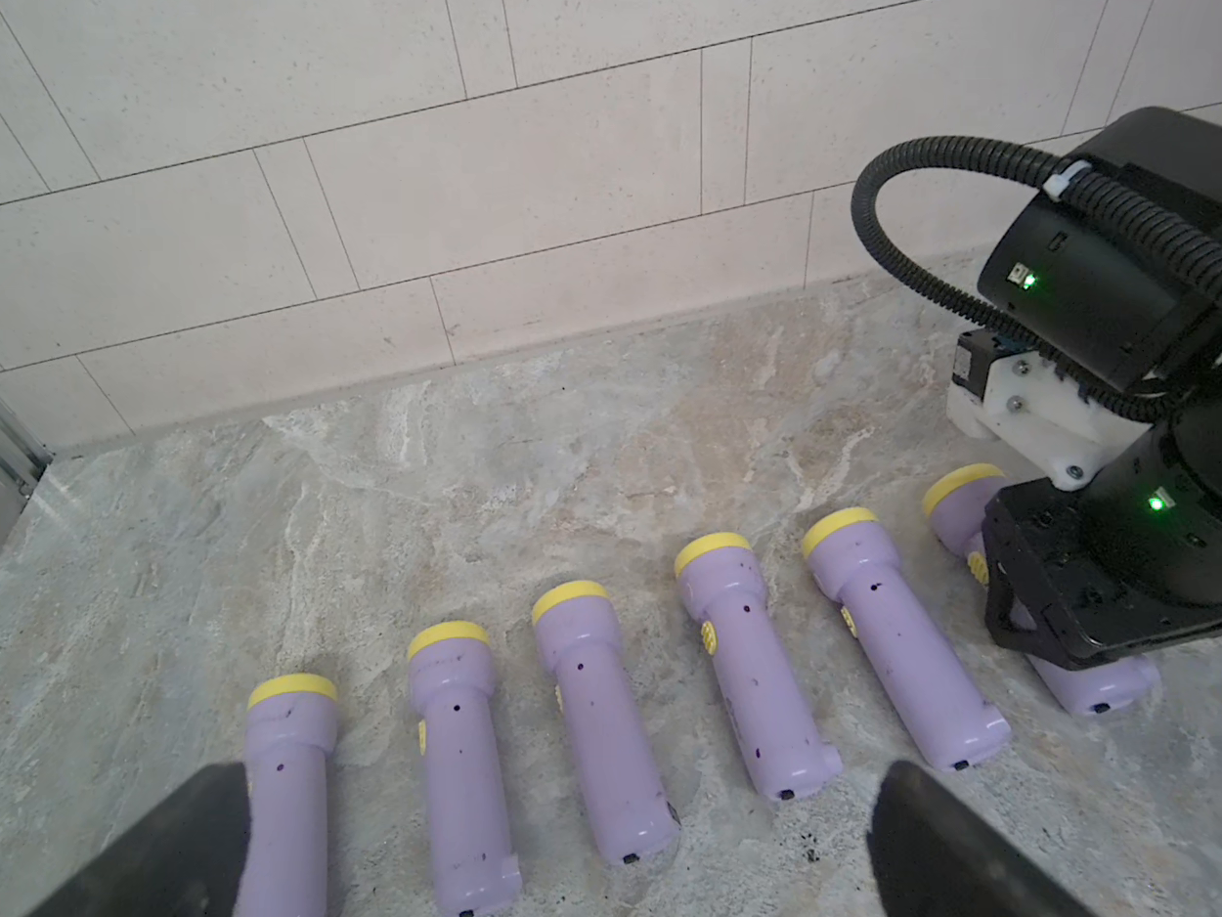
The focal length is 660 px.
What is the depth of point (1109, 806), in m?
0.283
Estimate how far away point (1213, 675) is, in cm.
31.2
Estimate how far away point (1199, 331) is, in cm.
18.9
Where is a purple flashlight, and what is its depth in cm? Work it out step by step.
Location: (791, 764)
Edge pixels: (718, 681), (785, 653)
Size in the image = √((785 − 718)² + (681 − 653)²) = 73 px
Physical size ≈ 3.4 cm
Distance = focal length × physical size / size in the image = 660 × 3.4 / 73 = 30.7 cm
